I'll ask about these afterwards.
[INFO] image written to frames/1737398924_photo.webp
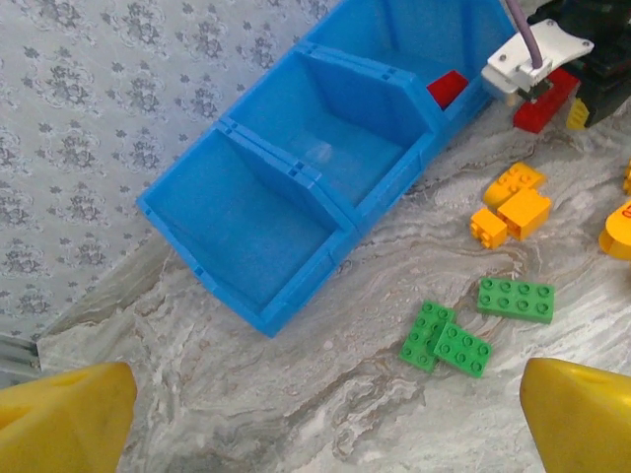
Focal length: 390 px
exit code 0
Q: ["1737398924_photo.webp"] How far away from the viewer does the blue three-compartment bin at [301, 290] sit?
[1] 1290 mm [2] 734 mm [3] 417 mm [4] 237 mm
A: [3] 417 mm
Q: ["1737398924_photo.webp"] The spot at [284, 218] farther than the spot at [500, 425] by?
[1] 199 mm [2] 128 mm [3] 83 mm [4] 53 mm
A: [1] 199 mm
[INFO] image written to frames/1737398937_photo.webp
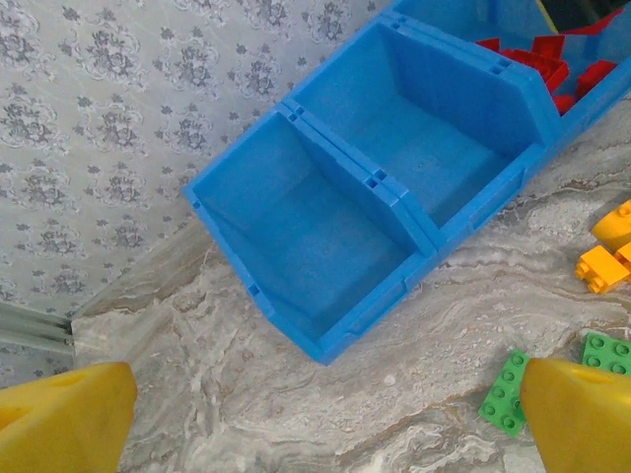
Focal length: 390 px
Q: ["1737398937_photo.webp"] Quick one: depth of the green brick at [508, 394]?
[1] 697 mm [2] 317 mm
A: [2] 317 mm
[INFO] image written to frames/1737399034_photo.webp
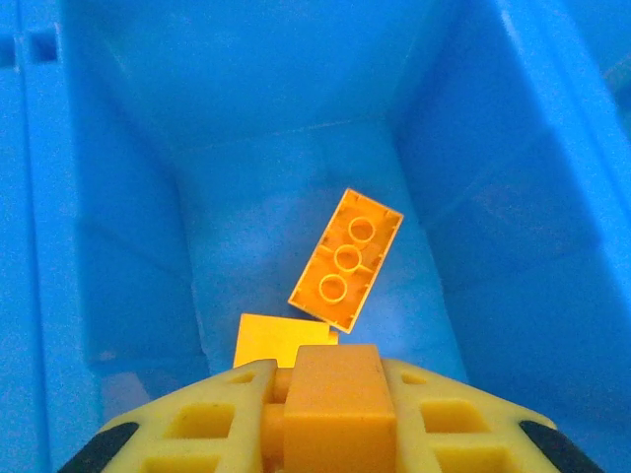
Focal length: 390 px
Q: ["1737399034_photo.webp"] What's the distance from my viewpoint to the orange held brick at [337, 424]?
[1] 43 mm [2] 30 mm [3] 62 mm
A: [3] 62 mm
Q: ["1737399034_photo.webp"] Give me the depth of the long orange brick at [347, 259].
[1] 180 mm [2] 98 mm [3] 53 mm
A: [1] 180 mm
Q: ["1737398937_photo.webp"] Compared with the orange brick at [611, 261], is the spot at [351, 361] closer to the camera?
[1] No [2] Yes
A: [1] No
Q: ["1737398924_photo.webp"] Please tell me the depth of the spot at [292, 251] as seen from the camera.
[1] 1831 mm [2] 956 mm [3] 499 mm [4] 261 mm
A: [3] 499 mm
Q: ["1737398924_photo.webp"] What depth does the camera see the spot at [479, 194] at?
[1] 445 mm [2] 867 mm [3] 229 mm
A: [1] 445 mm
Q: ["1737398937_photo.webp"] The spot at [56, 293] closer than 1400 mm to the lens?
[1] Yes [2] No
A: [1] Yes
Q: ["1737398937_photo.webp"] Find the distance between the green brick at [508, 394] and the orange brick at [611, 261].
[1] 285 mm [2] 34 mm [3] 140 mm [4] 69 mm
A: [3] 140 mm
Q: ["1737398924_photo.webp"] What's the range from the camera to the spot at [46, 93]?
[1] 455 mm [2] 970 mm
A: [1] 455 mm
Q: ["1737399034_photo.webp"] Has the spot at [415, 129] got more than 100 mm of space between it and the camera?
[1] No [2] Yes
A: [2] Yes
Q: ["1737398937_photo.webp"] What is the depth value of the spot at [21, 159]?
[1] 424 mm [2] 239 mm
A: [1] 424 mm
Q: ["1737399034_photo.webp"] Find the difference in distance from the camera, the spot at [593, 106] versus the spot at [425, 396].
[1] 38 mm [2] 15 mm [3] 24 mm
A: [1] 38 mm
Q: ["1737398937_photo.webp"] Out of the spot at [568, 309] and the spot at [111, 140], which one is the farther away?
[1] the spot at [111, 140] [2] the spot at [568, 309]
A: [1] the spot at [111, 140]
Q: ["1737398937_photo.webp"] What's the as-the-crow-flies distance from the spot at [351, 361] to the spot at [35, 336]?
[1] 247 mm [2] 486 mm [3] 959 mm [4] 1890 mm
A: [2] 486 mm
